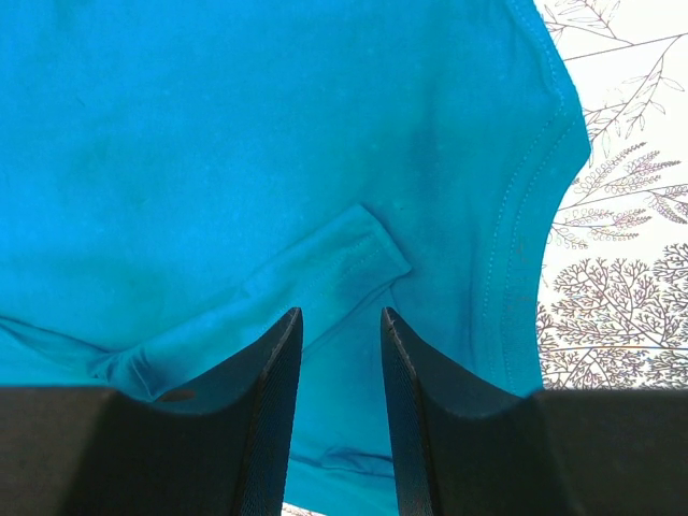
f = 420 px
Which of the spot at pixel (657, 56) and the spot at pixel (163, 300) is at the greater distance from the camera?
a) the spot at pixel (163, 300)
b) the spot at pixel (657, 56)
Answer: a
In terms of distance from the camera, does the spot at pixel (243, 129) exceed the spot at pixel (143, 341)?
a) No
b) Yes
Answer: a
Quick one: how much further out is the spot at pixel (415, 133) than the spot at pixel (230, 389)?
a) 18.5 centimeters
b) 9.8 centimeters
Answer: b
